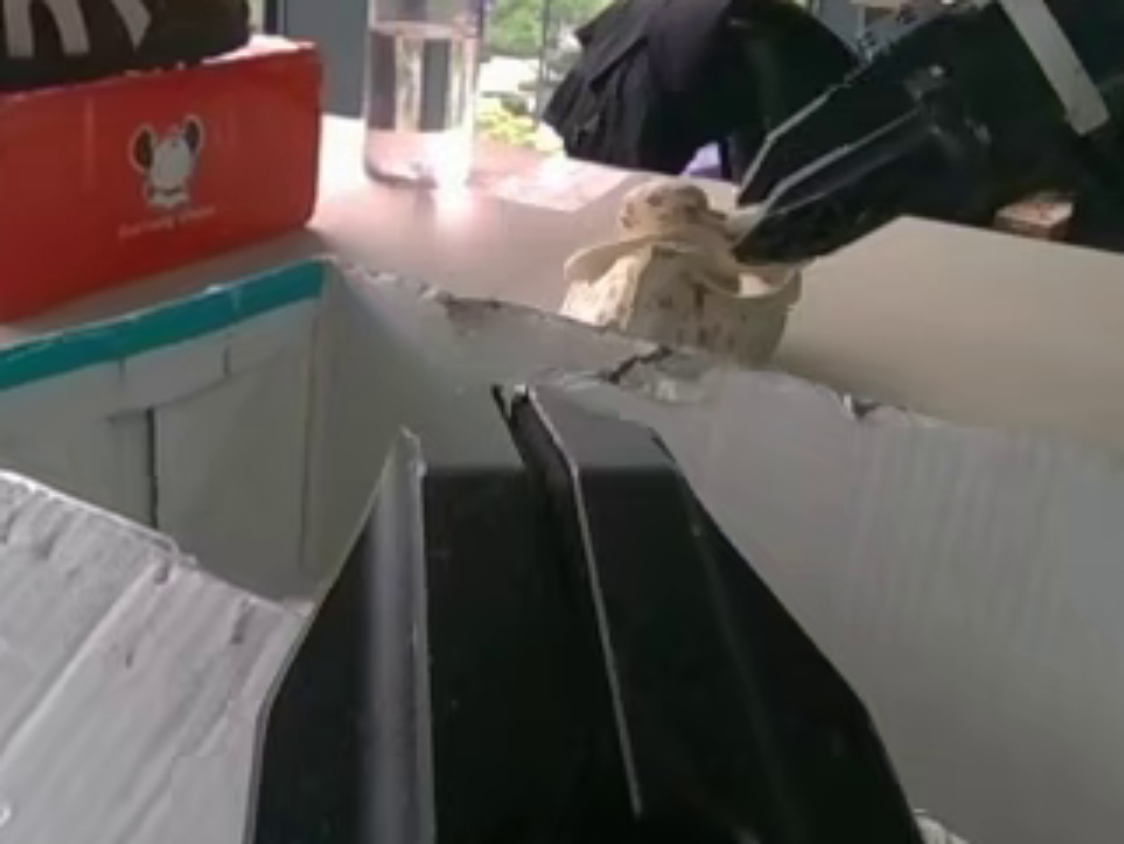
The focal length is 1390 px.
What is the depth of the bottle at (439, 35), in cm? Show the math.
Actual size ~ 6.1 cm
Edges: (369, 32), (481, 38)
Size in the image = sqrt((481 - 369)**2 + (38 - 32)**2) = 112 px
Depth = focal length * actual size / size in the image = 1390 * 6.1 / 112 = 75.7 cm
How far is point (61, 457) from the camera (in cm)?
27.8
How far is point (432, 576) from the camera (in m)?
0.070
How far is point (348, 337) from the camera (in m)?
0.328
